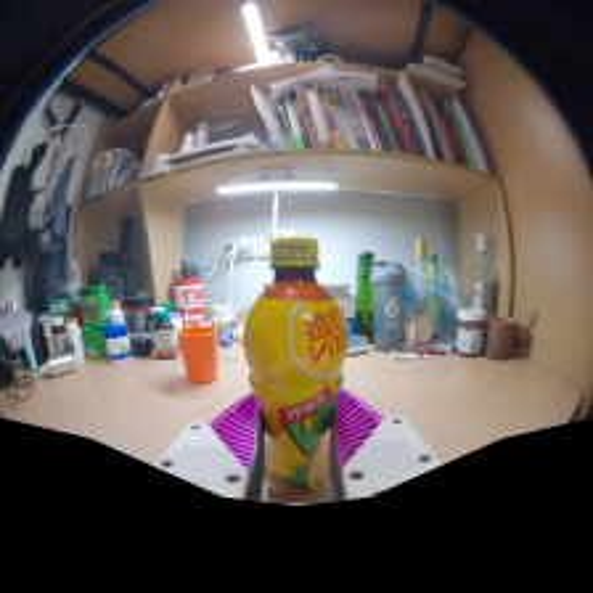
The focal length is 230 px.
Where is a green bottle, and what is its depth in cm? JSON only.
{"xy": [364, 321], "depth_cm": 62.0}
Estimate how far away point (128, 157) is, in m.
0.52
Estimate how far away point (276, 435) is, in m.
0.11
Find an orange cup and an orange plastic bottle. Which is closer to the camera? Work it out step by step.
Orange cup: at (199, 348), depth ≈ 35.4 cm
Orange plastic bottle: at (295, 332), depth ≈ 9.6 cm
Comparison: 9.6 < 35.4
Closer to the camera: orange plastic bottle
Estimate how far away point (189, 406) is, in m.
0.28
